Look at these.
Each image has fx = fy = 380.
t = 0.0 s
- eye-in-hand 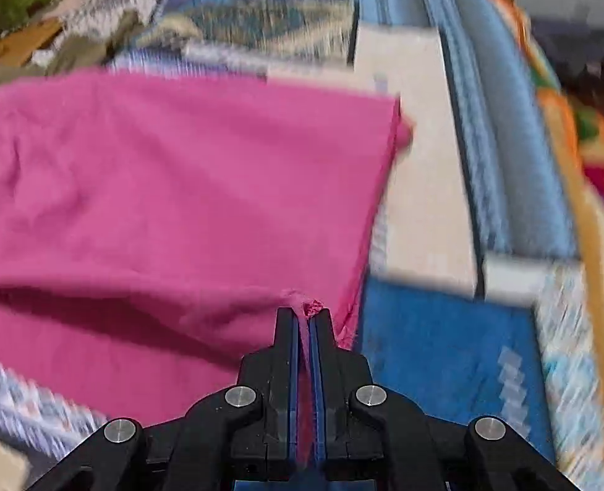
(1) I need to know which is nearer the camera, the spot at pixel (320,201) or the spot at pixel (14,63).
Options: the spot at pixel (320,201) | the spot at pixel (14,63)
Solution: the spot at pixel (320,201)
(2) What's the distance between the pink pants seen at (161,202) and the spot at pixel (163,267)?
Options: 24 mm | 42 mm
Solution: 42 mm
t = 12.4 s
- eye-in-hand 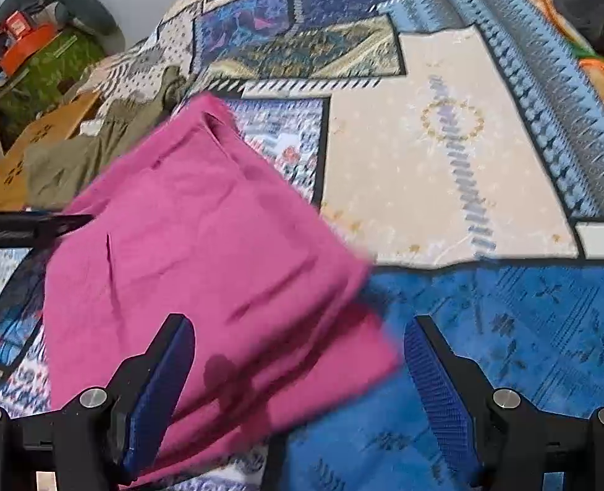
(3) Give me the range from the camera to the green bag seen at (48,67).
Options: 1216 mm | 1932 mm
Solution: 1216 mm
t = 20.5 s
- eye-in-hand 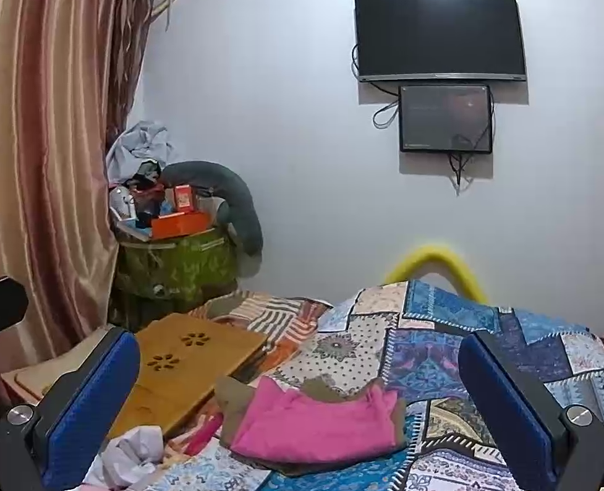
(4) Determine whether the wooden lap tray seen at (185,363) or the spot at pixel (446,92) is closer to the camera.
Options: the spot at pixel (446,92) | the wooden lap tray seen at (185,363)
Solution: the wooden lap tray seen at (185,363)
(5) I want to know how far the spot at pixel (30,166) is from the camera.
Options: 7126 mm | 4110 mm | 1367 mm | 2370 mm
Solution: 1367 mm
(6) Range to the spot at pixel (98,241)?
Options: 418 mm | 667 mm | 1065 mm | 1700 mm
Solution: 1700 mm
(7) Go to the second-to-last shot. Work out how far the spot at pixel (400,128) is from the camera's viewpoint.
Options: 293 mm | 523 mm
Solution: 293 mm
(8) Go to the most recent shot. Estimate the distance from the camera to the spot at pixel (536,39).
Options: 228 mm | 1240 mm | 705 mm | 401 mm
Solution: 1240 mm
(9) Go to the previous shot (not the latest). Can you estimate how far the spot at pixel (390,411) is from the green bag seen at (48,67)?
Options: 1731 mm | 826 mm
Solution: 1731 mm
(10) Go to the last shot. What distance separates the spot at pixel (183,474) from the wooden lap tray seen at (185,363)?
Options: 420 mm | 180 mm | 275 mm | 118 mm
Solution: 420 mm
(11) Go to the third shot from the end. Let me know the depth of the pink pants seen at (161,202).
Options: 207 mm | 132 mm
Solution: 207 mm
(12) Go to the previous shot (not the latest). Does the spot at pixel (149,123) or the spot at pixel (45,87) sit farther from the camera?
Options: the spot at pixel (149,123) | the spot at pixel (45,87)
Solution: the spot at pixel (45,87)
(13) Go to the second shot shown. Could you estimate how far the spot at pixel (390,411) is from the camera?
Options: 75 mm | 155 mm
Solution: 155 mm
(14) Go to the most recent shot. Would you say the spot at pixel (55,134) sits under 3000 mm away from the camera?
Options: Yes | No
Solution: Yes
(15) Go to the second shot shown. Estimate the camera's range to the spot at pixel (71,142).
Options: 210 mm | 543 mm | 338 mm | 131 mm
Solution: 543 mm
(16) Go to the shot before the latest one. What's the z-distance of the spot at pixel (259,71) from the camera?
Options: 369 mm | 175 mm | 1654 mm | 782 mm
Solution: 369 mm
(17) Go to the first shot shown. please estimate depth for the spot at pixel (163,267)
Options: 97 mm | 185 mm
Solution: 185 mm
